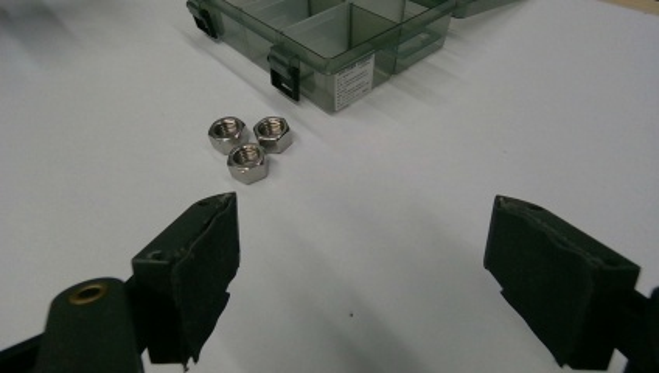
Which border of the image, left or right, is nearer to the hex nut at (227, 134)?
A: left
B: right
A

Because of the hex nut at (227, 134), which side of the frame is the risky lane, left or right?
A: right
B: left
B

